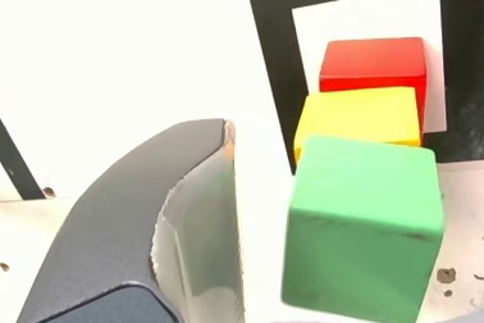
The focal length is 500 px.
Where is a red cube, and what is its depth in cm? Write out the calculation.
Pixel: (383, 62)
Edge pixels: (320, 83), (425, 83)
Size in pixels = 425 - 320 = 105 px
Actual size ≈ 3.9 cm
Distance from the camera = focal length · actual size / size in pixels = 500 · 3.9 / 105 = 18.6 cm
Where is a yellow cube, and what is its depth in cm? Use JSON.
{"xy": [380, 115], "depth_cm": 17.4}
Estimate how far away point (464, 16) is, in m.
0.21
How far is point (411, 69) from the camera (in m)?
0.19
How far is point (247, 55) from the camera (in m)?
0.24
